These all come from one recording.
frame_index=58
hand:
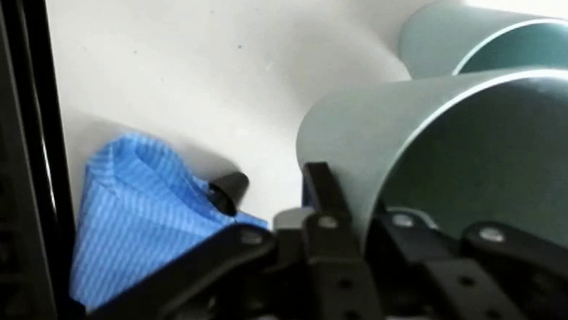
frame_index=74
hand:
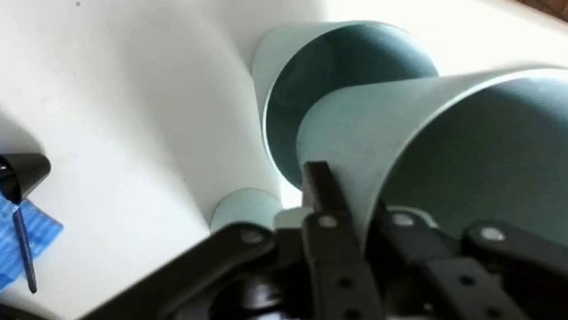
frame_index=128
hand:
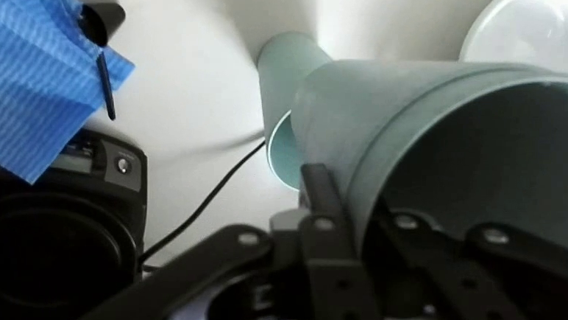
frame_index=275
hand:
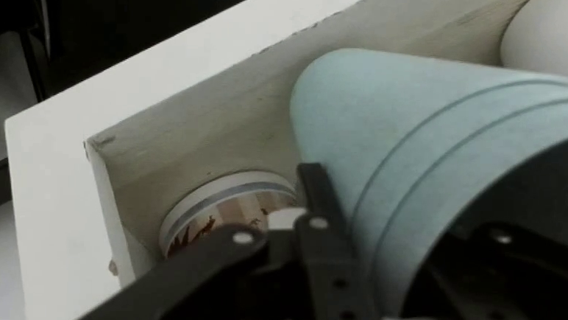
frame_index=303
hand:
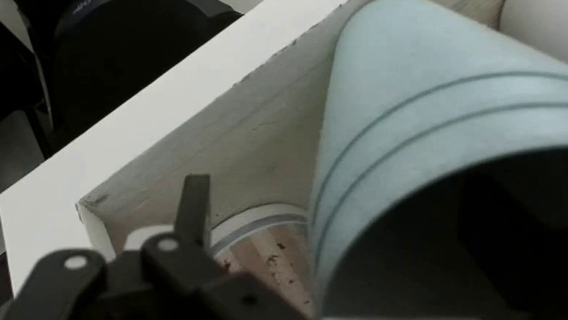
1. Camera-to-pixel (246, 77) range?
23.7 centimeters
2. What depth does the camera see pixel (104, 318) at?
11.0 centimeters
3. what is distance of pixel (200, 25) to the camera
44.3 centimeters
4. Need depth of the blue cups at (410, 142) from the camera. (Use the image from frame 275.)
12.7 centimeters
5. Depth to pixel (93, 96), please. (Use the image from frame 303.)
43.6 centimeters
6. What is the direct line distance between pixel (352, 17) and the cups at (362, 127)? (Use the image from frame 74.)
21.6 centimeters
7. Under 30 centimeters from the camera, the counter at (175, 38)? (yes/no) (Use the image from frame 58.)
no
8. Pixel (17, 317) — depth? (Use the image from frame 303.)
9.2 centimeters
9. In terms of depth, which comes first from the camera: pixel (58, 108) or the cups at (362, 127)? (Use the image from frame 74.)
the cups at (362, 127)
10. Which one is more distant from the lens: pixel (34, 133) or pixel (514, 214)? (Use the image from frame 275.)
pixel (34, 133)
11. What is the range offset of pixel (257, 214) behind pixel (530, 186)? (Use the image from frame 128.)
38.2 centimeters
